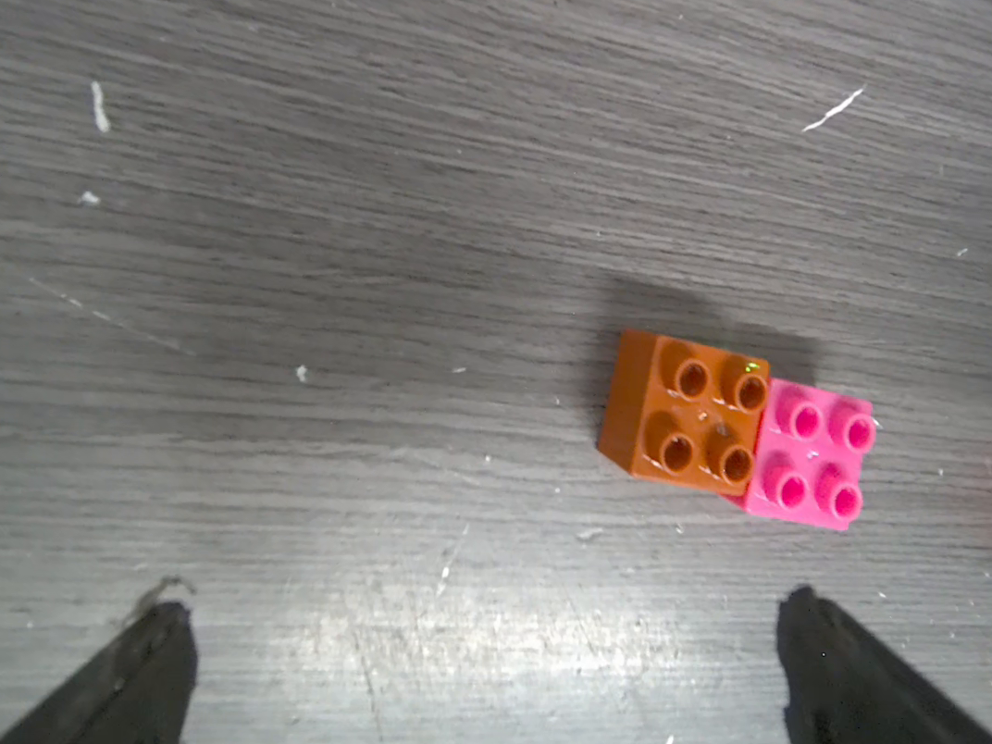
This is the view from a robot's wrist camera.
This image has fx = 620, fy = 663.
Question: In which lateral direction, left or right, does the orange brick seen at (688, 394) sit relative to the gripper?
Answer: Right, as far as I can tell.

